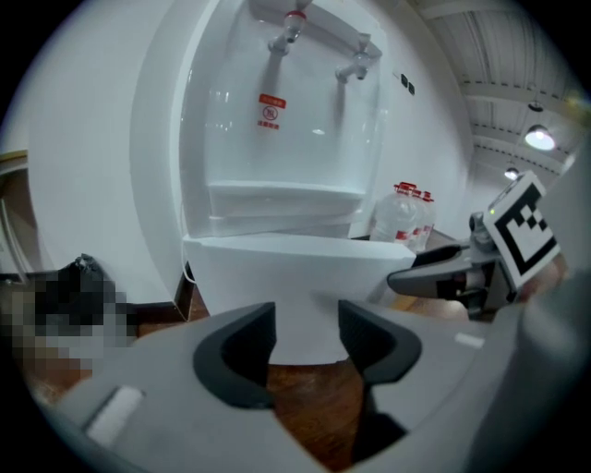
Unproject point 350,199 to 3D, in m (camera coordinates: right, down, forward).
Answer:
(0.073, -0.048, 0.185)

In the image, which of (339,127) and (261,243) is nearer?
(261,243)

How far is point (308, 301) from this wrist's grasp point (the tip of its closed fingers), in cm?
5.3

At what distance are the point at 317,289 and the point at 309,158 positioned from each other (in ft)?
0.57

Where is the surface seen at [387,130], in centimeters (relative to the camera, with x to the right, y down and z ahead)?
(56.1, -64.6, 66.9)

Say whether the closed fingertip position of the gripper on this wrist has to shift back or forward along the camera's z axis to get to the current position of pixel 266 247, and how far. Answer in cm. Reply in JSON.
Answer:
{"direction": "forward", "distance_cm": 3.0}

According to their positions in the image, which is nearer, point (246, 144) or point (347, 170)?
point (246, 144)

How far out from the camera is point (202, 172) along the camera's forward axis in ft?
0.37

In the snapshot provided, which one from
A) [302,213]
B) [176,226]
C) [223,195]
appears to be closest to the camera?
[223,195]

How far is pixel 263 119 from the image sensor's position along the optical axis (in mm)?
137

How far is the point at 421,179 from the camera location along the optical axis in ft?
3.48

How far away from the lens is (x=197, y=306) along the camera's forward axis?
0.39 m

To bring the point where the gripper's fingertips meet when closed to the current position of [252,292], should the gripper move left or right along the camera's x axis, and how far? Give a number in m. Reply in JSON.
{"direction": "left", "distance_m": 0.061}

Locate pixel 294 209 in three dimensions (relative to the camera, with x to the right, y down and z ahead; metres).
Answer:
(-0.005, -0.027, 0.158)

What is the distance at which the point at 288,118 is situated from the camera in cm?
14.8

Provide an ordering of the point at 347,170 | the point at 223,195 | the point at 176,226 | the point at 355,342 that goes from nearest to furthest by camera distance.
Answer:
the point at 355,342 < the point at 223,195 < the point at 347,170 < the point at 176,226

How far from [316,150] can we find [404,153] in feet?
3.60

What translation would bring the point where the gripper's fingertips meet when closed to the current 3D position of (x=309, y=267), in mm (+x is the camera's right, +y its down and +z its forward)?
(4, -18, 31)

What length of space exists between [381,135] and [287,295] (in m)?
0.29

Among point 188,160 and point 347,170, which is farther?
point 347,170

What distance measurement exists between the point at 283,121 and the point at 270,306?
205 millimetres

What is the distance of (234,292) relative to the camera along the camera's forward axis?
14.8cm

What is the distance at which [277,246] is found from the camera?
0.468ft

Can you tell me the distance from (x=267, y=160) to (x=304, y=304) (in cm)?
18.3

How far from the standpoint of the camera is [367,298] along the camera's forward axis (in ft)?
0.53

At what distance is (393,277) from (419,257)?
75 mm

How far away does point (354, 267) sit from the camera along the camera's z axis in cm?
14.3
